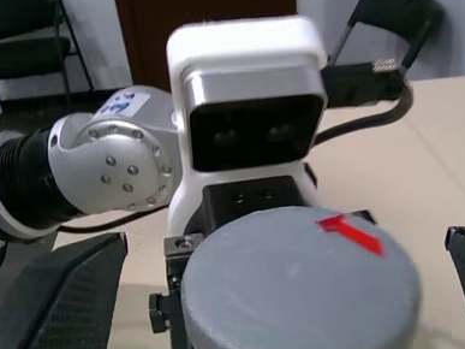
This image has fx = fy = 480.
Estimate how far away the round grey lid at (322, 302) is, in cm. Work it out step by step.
Real span ~ 4.1 cm
Opposite edges: (183, 302), (418, 302)
Span in the image = 418 - 183 = 235 px
Distance from the camera = focal length * real span / span in the image = 480 * 4.1 / 235 = 8.4 cm
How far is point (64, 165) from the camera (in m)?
0.25
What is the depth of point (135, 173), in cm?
25.1
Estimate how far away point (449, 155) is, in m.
0.54
